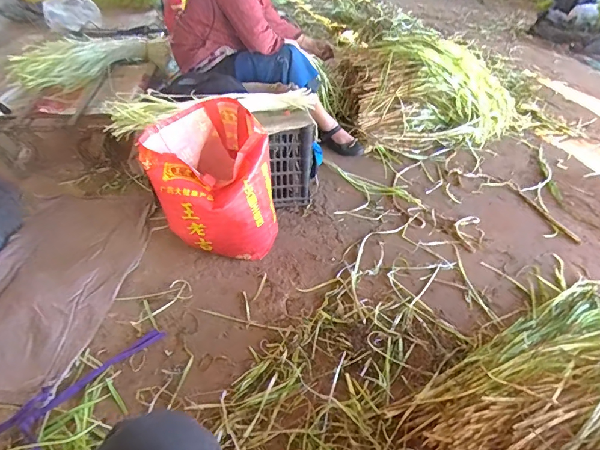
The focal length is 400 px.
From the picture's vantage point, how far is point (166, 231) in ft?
4.133

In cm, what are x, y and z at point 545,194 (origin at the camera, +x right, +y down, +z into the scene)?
(92.5, -11.7, 152.0)

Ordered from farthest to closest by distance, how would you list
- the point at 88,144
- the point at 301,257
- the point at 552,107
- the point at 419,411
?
the point at 552,107, the point at 88,144, the point at 301,257, the point at 419,411

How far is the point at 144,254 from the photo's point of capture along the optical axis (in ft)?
3.801

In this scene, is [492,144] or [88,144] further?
[492,144]

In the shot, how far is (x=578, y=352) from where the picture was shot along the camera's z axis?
2.350 feet

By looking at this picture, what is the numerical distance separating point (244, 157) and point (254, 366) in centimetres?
49.2

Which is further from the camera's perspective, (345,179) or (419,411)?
(345,179)

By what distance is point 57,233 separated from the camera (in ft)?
3.828

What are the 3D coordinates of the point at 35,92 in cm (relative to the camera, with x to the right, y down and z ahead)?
(-89.4, -44.7, 136.2)

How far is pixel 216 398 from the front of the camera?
0.846 m

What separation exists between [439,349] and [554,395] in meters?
0.326

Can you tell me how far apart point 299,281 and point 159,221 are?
499mm

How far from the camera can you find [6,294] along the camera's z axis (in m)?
1.012

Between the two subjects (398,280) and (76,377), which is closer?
(76,377)

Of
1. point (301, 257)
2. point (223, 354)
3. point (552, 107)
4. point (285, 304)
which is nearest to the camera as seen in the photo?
point (223, 354)

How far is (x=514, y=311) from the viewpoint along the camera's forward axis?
3.439ft

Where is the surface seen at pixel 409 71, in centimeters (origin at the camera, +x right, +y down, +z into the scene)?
(44.6, -62.7, 164.9)

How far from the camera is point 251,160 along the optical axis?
0.993 meters

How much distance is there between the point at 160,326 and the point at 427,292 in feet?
2.307

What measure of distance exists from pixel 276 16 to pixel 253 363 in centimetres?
144.1

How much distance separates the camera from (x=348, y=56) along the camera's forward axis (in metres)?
1.680

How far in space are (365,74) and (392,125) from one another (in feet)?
0.790
